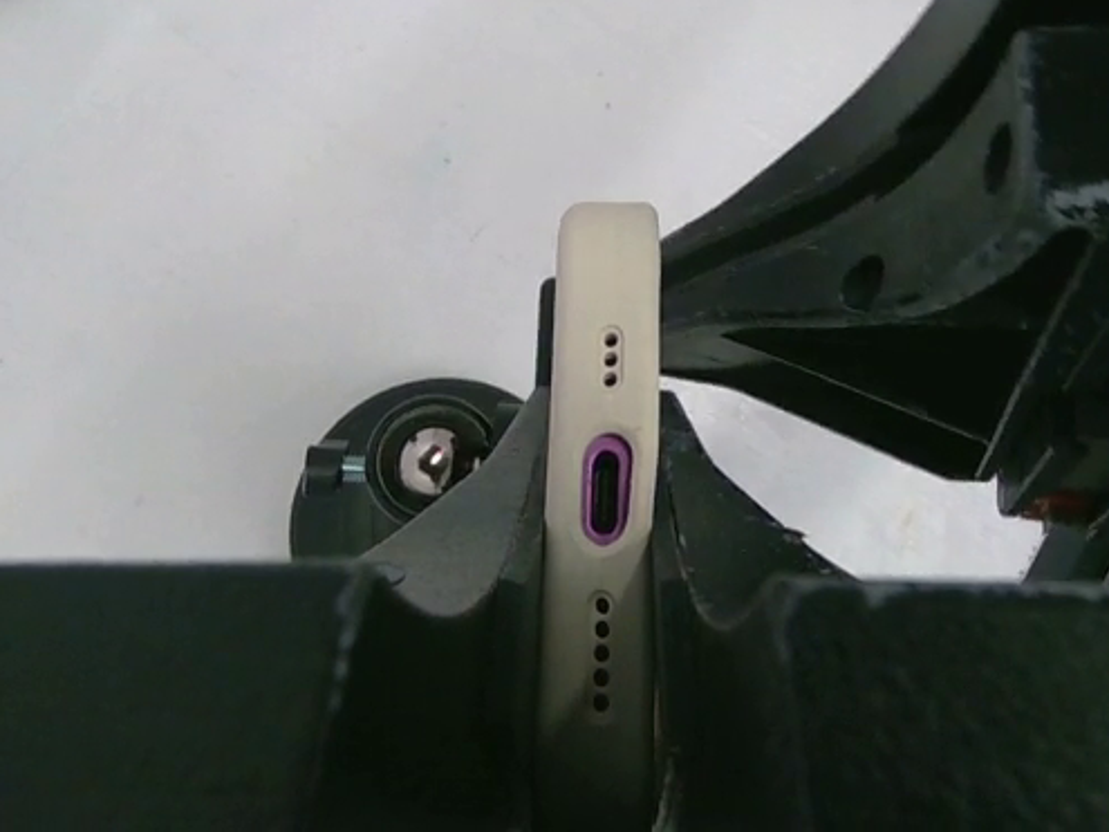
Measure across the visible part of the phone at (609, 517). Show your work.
Actual size: about 1.1 cm
Edge pixels: (545, 517), (650, 518)
Size in the image = sqrt((650 - 545)^2 + (518 - 517)^2) = 105 px
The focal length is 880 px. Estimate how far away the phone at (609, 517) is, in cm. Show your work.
Distance from the camera = focal length * actual size / size in the image = 880 * 1.1 / 105 = 9.2 cm
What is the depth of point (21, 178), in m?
0.364
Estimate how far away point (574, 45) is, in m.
0.392
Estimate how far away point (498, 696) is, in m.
0.065
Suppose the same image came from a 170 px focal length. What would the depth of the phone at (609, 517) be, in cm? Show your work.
Distance from the camera = focal length * actual size / size in the image = 170 * 1.1 / 105 = 1.8 cm
